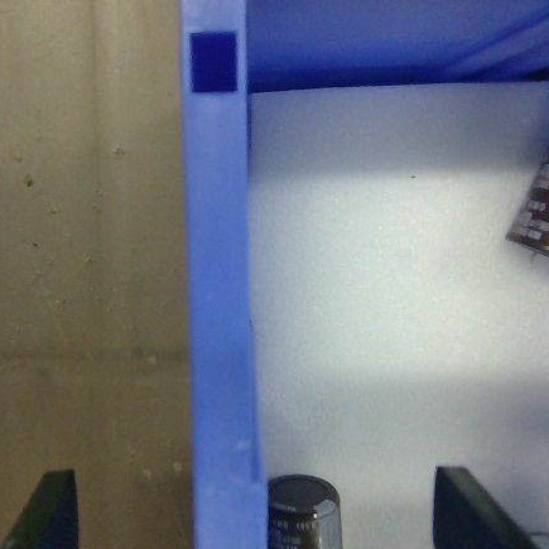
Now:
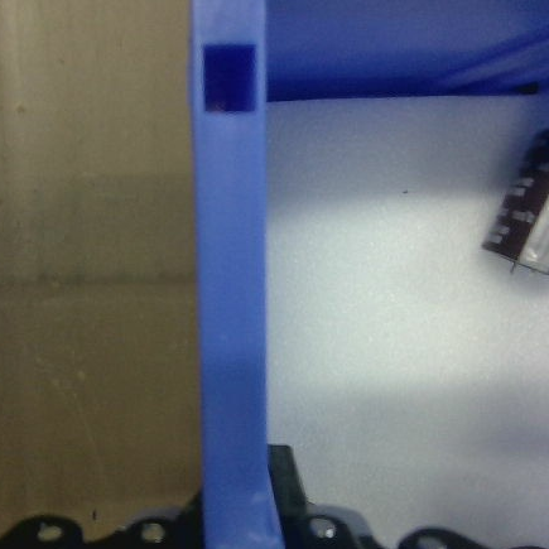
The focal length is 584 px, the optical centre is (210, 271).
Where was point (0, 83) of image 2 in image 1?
[96, 121]
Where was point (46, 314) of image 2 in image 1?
[139, 395]
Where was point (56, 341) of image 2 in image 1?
[150, 426]
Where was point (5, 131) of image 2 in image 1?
[100, 178]
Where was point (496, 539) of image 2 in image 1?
out of view
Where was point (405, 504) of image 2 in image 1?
out of view
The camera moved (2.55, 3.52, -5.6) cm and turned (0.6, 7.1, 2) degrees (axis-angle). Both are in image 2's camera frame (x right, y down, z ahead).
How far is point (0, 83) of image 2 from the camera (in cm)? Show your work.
Same point in image 1: (96, 121)
Lens distortion: small
Without the rotation = (96, 121) rotated by (-0.6, -7.1, -2) degrees = (14, 128)
Parallax in y = 128 - 83 = 45 px
Pixels from centre = 128 - 271 = -143 px
Depth = (focal length × move down - pixels from centre × move ahead) / parallax = (584 × 3.52 - (-143) × (-5.6)) / 45 = (2055.68 - 800.8) / 45 = 1254.88 / 45 = 27.9 cm
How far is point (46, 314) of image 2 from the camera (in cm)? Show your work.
Same point in image 1: (139, 395)
Lens distortion: small
Without the rotation = (139, 395) rotated by (-0.6, -7.1, -2) degrees = (68, 408)
Parallax in y = 408 - 314 = 94 px
Pixels from centre = 408 - 271 = 137 px
Depth = (focal length × move down - pixels from centre × move ahead) / parallax = (584 × 3.52 - 137 × (-5.6)) / 94 = (2055.68 - (-767.2)) / 94 = 2822.88 / 94 = 30.0 cm
